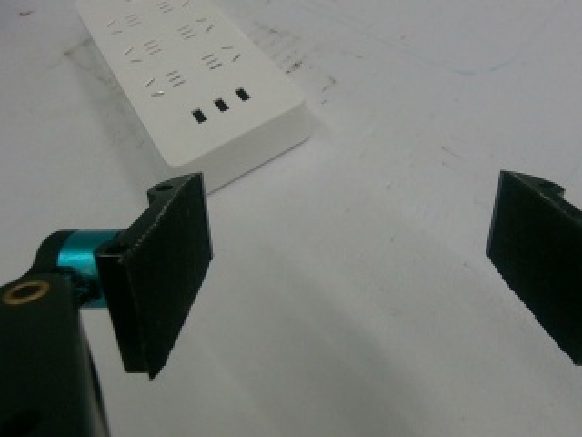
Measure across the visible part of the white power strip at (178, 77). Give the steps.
Real size ≈ 8.4 cm
Endpoints: (133, 104), (246, 38)
Size in the image = √((246 − 133)² + (104 − 38)²) = 131 px
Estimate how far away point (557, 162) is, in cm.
22.0
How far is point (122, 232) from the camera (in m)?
0.088
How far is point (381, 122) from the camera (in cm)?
24.8
